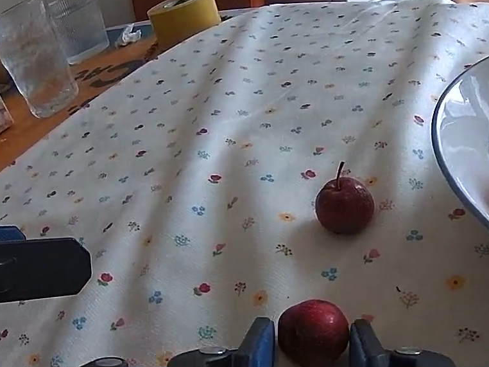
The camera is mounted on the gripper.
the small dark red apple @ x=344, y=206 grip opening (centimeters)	2.5
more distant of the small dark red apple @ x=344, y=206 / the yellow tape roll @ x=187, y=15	yellow tape roll
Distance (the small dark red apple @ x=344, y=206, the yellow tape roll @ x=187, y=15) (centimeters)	38.2
